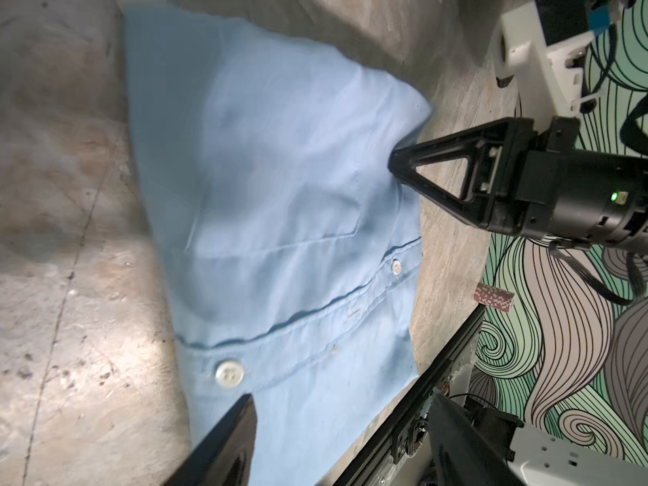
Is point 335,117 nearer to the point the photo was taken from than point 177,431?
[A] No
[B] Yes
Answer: B
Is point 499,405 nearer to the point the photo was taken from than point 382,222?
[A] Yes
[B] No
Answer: B
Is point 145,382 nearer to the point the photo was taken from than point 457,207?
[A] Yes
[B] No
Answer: A
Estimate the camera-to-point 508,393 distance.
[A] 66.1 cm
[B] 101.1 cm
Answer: A
